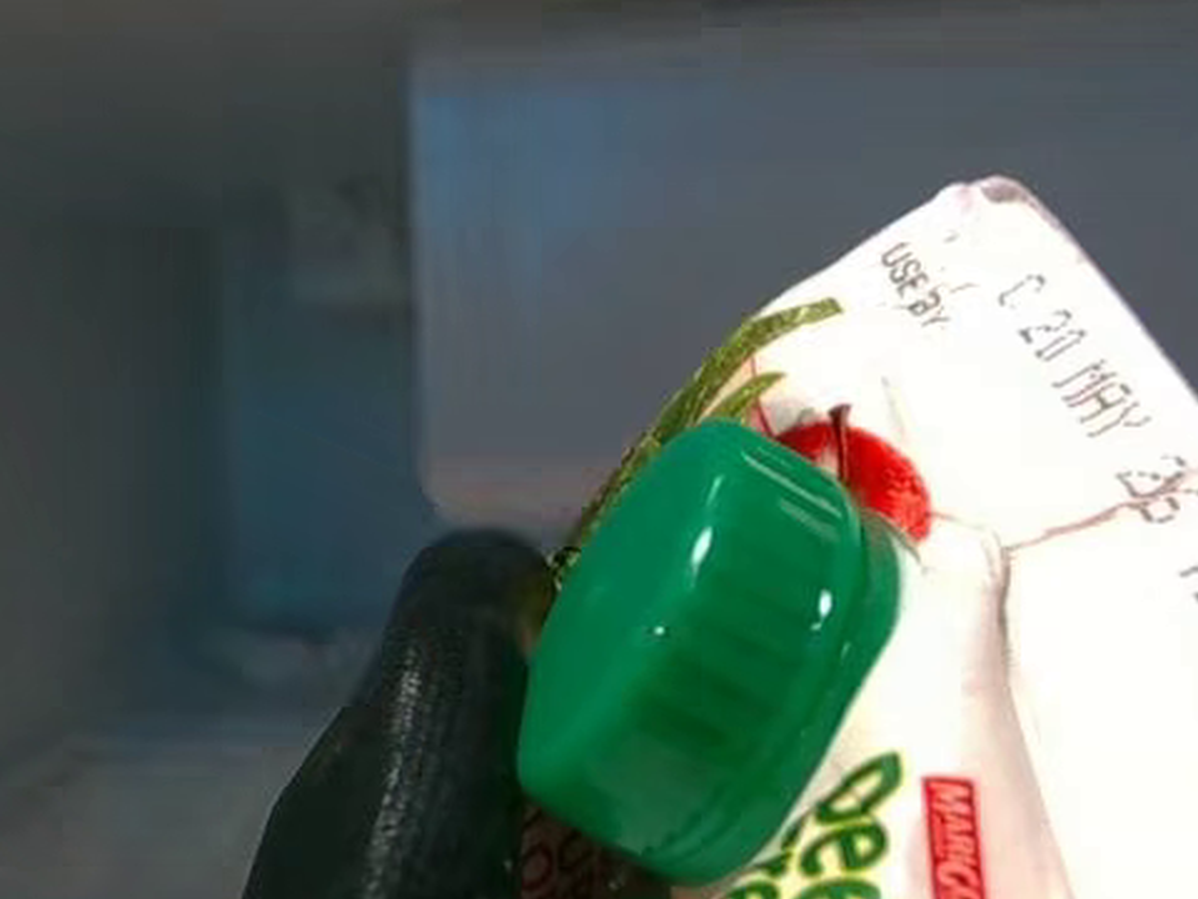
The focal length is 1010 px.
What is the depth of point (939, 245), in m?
0.086
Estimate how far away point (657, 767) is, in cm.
6.1
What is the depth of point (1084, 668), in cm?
6.1
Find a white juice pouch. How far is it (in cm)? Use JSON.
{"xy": [1049, 882], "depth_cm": 5.6}
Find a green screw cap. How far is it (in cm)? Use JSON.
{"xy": [722, 620], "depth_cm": 6.1}
